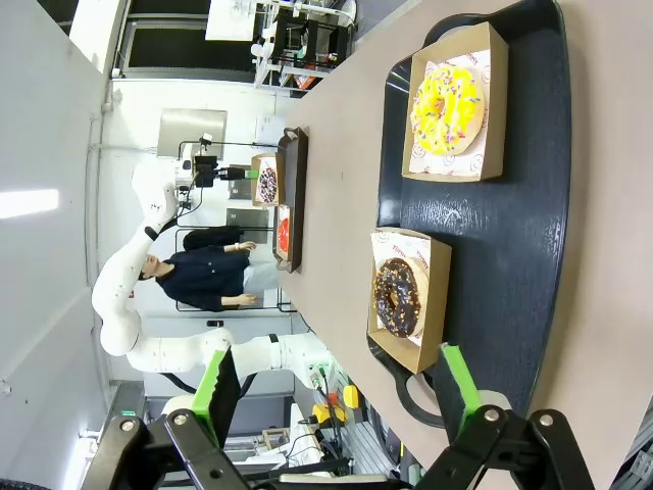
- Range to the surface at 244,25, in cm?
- Approx. 274.2 centimetres
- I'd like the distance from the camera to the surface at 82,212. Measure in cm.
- Approx. 328.3 centimetres
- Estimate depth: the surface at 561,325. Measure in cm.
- Approx. 23.9 centimetres
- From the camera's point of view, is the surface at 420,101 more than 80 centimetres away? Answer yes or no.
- No
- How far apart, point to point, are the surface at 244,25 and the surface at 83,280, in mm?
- Approx. 2978 millimetres
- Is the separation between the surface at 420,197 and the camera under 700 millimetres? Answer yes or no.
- Yes
